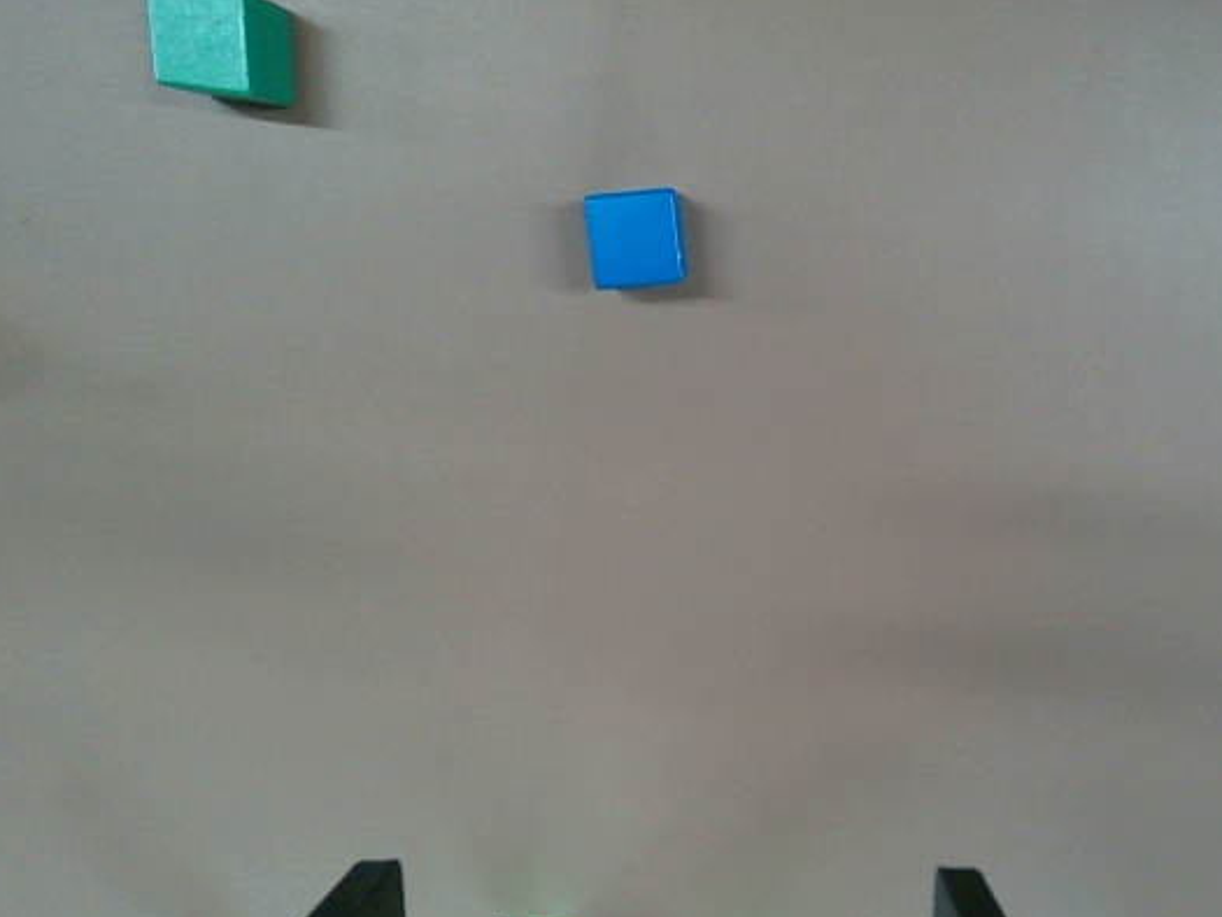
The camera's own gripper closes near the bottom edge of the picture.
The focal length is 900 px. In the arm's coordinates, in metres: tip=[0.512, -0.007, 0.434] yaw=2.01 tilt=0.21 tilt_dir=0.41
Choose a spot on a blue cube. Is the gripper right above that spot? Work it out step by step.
Blue cube: pixel (636, 252)
Where the gripper would land: (719, 433)
Error right in the picture ≈ -0.042 m
Error up in the picture ≈ 0.110 m
Picture right, in the arm's axes = (cos(yaw), sin(yaw)) = (cos(2.01), sin(2.01)) = (-0.425, 0.905)
Picture up, in the arm's axes = (-sin(yaw), cos(yaw)) = (-0.905, -0.425)
Move = error right × picture right + error up × picture up = -0.042 × (-0.425, 0.905) + 0.110 × (-0.905, -0.425) = (-0.082, -0.085) m
New position = tip + move = (0.512, -0.007) + (-0.082, -0.085) = (0.430, -0.092) m
Length of the move = √((-0.082)² + (-0.085)²) = 0.118 m
Lined up (within 0.02 m)? 0.118 ≥ 0.02, so no
